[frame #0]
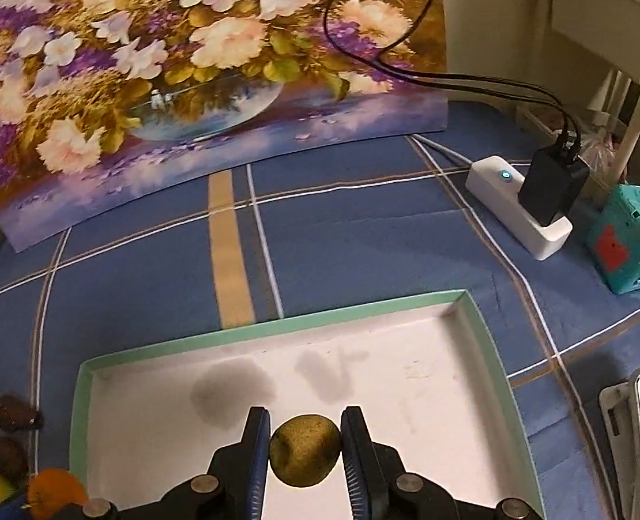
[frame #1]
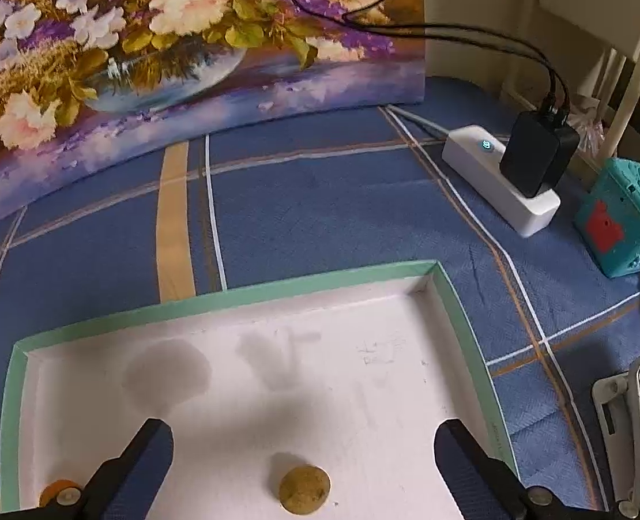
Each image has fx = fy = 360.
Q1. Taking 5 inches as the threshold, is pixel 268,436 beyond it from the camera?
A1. yes

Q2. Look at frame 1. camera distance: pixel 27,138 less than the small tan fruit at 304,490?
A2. no

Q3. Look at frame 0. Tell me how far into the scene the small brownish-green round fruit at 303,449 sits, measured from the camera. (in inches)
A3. about 3.8 inches

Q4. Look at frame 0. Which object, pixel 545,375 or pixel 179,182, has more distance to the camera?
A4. pixel 179,182

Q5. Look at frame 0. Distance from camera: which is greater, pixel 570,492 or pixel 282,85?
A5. pixel 282,85

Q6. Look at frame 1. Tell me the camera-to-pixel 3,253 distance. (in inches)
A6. about 10.4 inches

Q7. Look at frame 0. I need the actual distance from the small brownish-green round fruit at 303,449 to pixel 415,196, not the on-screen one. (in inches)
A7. about 11.3 inches

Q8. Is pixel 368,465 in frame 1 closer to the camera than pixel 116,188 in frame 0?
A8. yes

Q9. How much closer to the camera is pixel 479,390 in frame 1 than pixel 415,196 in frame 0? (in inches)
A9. 6.6 inches

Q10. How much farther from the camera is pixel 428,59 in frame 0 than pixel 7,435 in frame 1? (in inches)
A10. 8.5 inches

